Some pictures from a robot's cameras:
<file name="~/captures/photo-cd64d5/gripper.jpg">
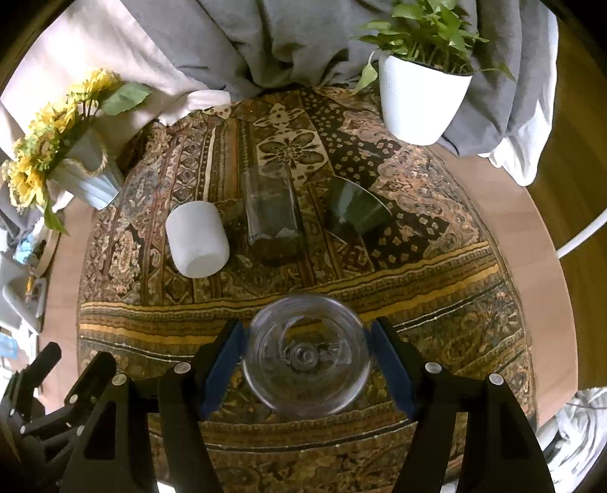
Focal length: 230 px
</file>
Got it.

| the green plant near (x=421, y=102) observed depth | 239 mm |
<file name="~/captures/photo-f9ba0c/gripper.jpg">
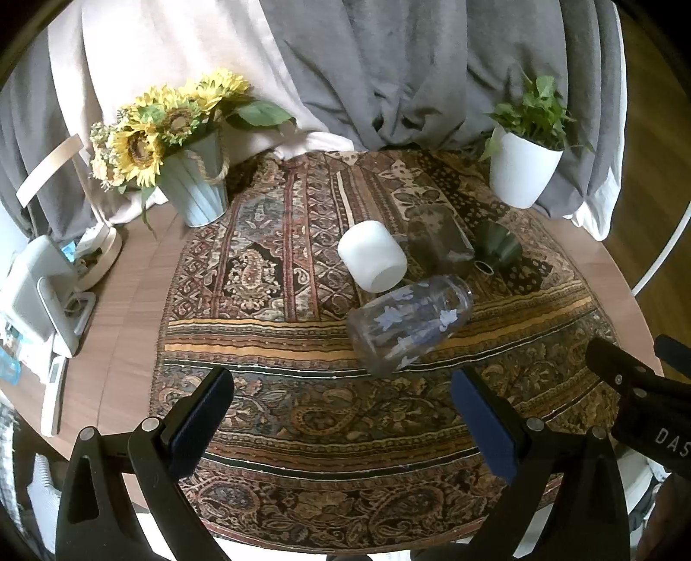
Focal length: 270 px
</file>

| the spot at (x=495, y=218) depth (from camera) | 404 mm |
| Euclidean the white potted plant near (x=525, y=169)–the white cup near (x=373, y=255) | 345 mm |
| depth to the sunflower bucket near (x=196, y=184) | 359 mm |
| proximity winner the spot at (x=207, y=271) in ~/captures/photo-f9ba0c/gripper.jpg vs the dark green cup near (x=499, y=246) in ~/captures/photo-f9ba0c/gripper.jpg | the dark green cup near (x=499, y=246) in ~/captures/photo-f9ba0c/gripper.jpg |
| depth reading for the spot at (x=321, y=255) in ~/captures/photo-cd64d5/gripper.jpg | 256 mm |
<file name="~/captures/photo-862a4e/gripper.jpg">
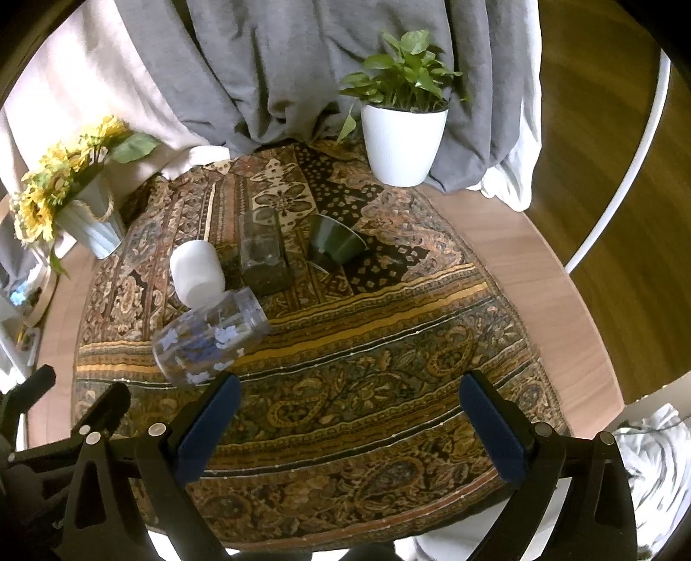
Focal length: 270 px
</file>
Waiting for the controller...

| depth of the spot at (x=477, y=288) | 312 mm |
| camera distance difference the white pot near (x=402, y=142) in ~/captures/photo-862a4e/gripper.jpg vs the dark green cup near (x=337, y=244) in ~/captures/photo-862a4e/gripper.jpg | 53 mm |
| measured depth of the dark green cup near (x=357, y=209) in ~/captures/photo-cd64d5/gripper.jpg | 217 mm |
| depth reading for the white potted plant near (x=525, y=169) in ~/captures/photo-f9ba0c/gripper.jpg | 348 mm |
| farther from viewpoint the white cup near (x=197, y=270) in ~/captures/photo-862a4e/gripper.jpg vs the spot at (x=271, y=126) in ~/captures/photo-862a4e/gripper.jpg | the spot at (x=271, y=126) in ~/captures/photo-862a4e/gripper.jpg |
